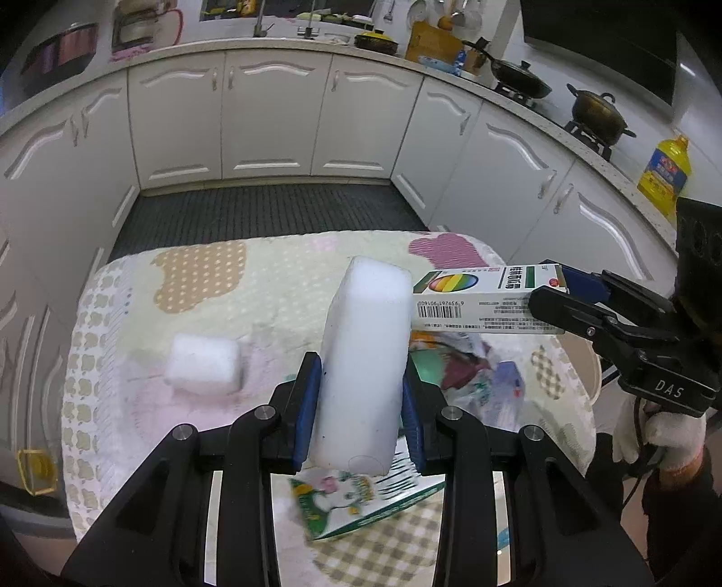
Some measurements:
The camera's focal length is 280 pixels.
the dark floor mat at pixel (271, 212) depth from viewpoint = 1165 millimetres.
depth order the green printed box vs the long white foam block - farther = The green printed box.
the cloth-covered table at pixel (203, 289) depth (from camera) = 254 millimetres.
